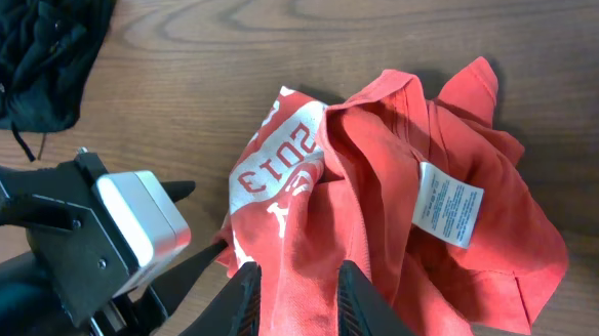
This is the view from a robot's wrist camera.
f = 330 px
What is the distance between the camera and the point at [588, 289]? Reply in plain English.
Somewhere near 8.0 inches.
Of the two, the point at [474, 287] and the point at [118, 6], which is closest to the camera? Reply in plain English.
The point at [474, 287] is closer to the camera.
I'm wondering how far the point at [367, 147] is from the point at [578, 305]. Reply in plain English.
It comes to 6.5 inches.
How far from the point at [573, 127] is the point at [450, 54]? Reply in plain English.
Straight line: 4.2 inches.
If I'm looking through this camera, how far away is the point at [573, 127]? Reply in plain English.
9.2 inches, roughly.
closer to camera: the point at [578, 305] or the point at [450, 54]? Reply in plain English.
The point at [578, 305] is closer.
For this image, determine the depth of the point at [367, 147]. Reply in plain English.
Around 7.3 inches.
